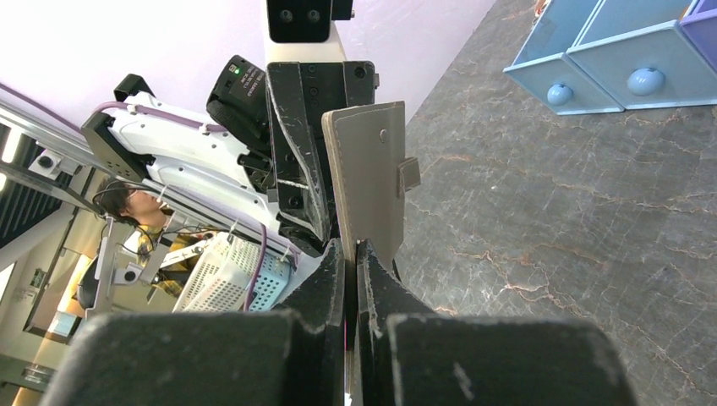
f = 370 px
- Farther one, pixel (208, 105) or pixel (23, 90)?
- pixel (23, 90)
- Farther one, pixel (297, 264) or pixel (624, 317)?
- pixel (297, 264)
- Farther one, pixel (587, 37) or pixel (403, 162)?
- pixel (587, 37)
- Give the 3D distance separating pixel (297, 264) and pixel (587, 37).
- approximately 30.0 inches
